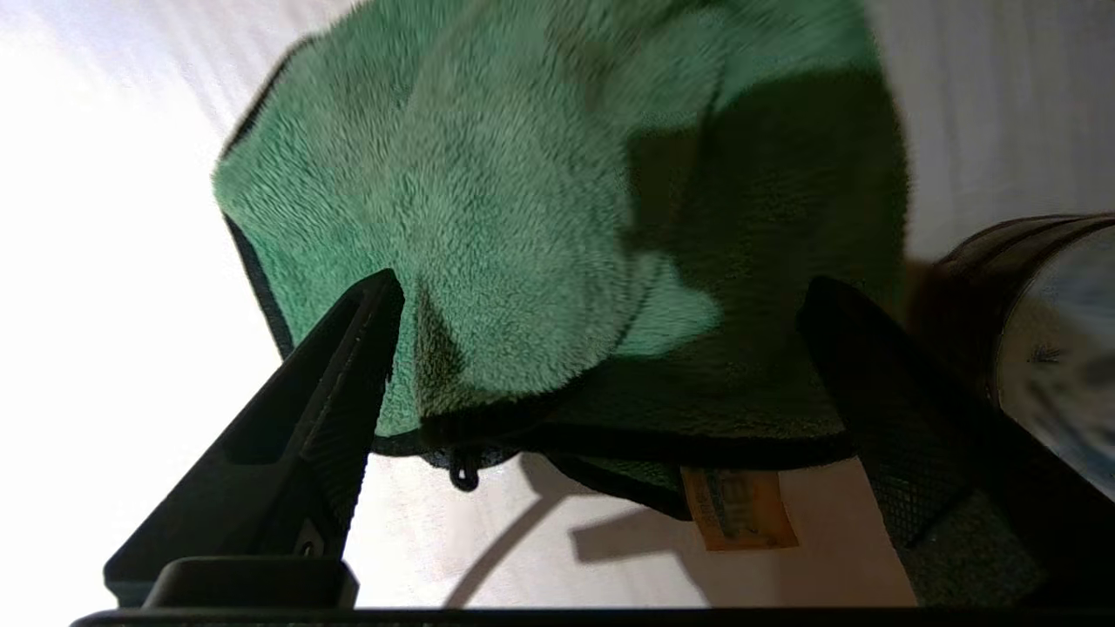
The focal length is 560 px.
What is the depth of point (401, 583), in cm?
19.4
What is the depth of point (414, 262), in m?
0.133
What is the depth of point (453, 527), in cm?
19.0
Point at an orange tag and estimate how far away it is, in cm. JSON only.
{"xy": [738, 520], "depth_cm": 17.4}
